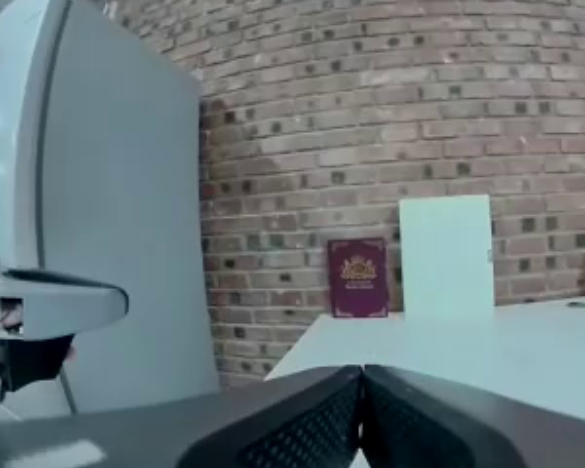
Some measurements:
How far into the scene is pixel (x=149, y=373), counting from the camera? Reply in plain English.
The camera is 66.7 cm from pixel (x=149, y=373).
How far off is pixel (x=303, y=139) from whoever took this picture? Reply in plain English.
Pixel (x=303, y=139) sits about 86.9 cm away.
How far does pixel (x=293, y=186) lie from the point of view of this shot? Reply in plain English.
Roughly 88.6 cm.
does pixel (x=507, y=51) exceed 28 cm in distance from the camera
yes
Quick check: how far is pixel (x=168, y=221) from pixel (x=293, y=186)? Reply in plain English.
They're about 36.3 cm apart.
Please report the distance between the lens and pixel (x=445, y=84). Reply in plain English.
That's 71.5 cm.
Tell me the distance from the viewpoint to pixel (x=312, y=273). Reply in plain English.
87.9 cm from the camera.
